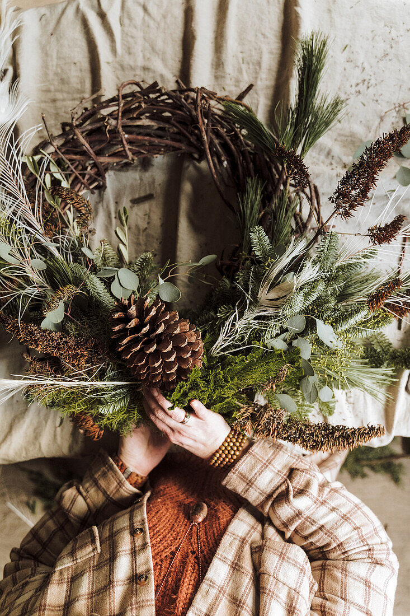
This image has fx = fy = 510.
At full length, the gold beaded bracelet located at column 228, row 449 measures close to 7 cm.
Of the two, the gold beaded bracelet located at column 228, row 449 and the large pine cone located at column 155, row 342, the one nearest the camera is the large pine cone.
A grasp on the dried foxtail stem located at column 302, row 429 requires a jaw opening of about 4 cm.
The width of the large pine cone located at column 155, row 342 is 13 cm.
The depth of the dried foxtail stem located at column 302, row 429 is 77 cm.
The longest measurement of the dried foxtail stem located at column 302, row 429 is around 22 cm.
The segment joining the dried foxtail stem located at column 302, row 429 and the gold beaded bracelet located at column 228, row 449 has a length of 13 cm.
